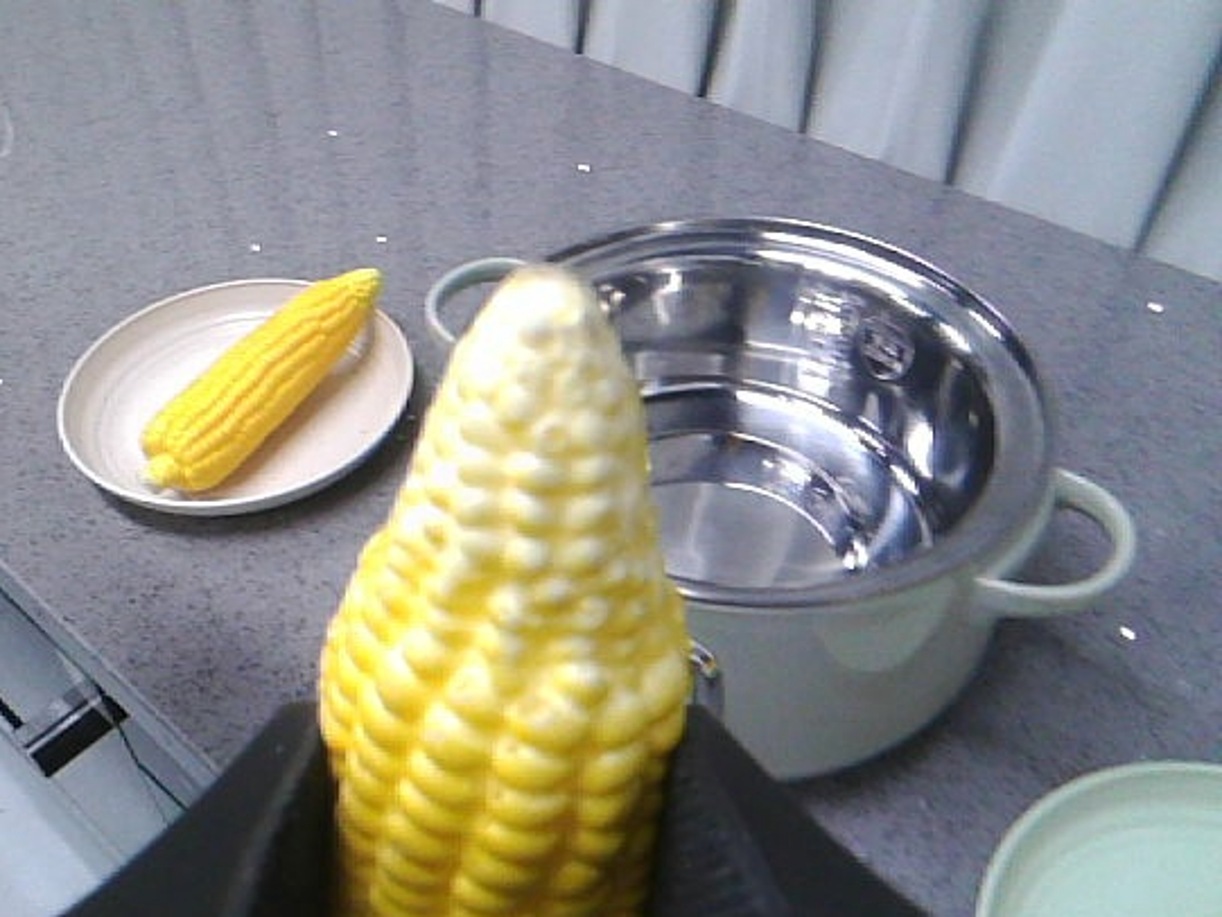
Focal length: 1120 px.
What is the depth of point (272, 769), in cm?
9.9
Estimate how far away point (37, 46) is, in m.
1.03
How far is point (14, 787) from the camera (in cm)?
148.0
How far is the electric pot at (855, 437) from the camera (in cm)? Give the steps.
Physical span ≈ 22.9 cm
Endpoints: (781, 220), (946, 703)
Span in pixels = √((946 - 781)² + (703 - 220)²) = 510 px
Depth = focal length · physical span / span in pixels = 1120 · 22.9 / 510 = 50.3 cm
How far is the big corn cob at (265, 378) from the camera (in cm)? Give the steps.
Physical span ≈ 4.7 cm
Endpoints: (235, 345), (294, 410)
Span in pixels = √((294 - 235)² + (410 - 345)²) = 88 px
Depth = focal length · physical span / span in pixels = 1120 · 4.7 / 88 = 59.8 cm
